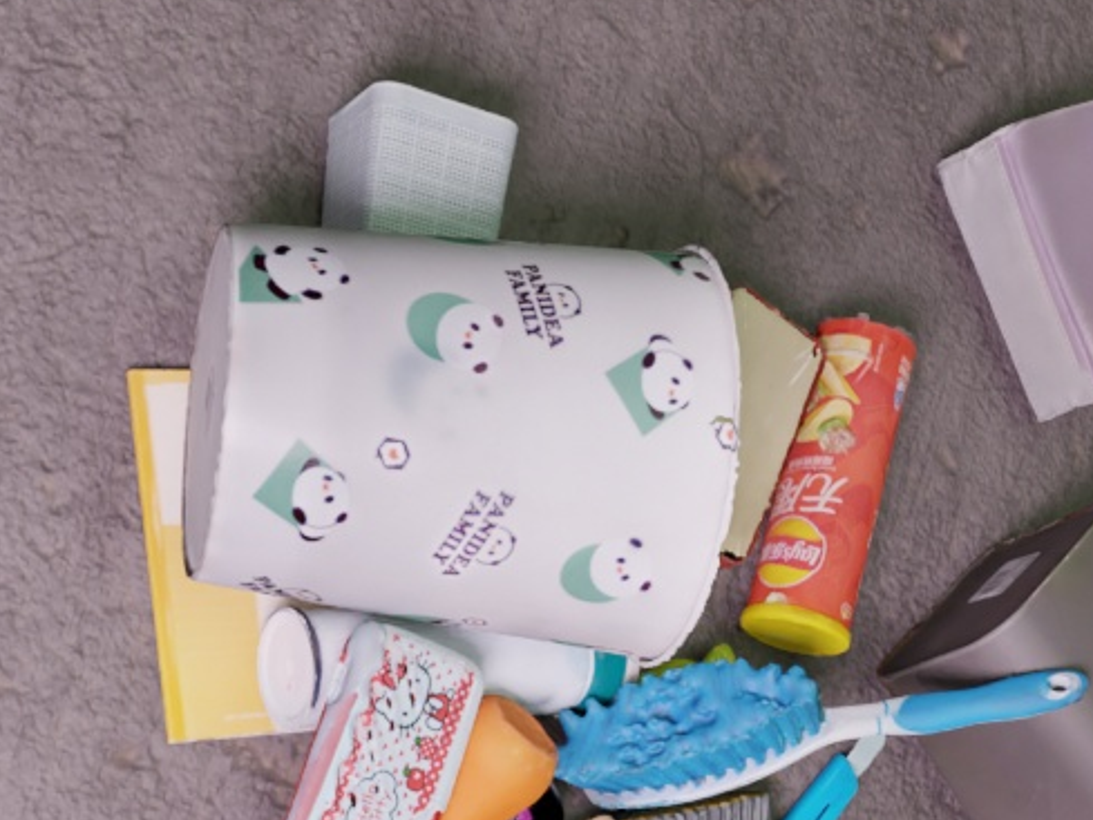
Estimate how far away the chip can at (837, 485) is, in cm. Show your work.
Edge pixels: (865, 316), (789, 651)
True span across the line of sight: about 22.2 cm
Span in pixels = sqrt((865 - 789)^2 + (651 - 316)^2) = 344 px
Focal length: about 2050 px
Distance from the camera = focal length * true span / span in pixels = 2050 * 22.2 / 344 = 132.3 cm
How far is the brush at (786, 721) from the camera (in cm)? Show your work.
Edge pixels: (574, 788), (1072, 667)
True span across the line of sight: about 30.1 cm
Span in pixels = sqrt((1072 - 574)^2 + (788 - 667)^2) = 512 px
Distance from the camera = focal length * true span / span in pixels = 2050 * 30.1 / 512 = 120.5 cm
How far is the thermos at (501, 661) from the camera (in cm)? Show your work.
Edge pixels: (256, 668), (638, 668)
True span across the line of sight: about 21.7 cm
Span in pixels = 638 - 256 = 382 px
Distance from the camera = focal length * true span / span in pixels = 2050 * 21.7 / 382 = 116.5 cm
